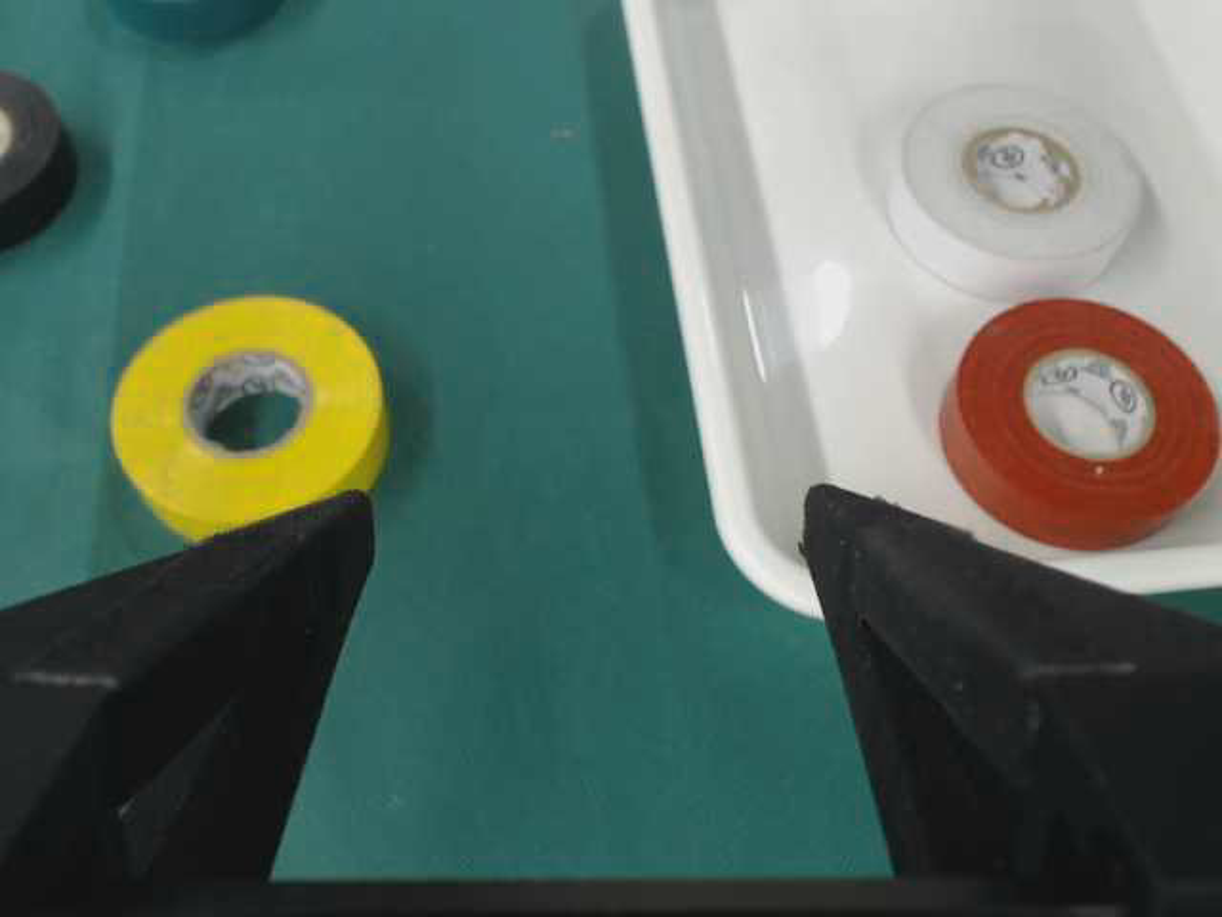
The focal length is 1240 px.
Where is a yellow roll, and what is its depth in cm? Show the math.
Location: (252, 344)
Edge pixels: (114, 448), (378, 371)
Size in the image = √((378 − 114)² + (448 − 371)²) = 275 px
True size ≈ 7.2 cm
Depth = focal length × true size ÷ size in the image = 1240 × 7.2 ÷ 275 = 32.5 cm
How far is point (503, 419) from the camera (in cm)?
36.0
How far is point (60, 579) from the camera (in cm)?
33.1
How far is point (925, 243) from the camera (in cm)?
38.4
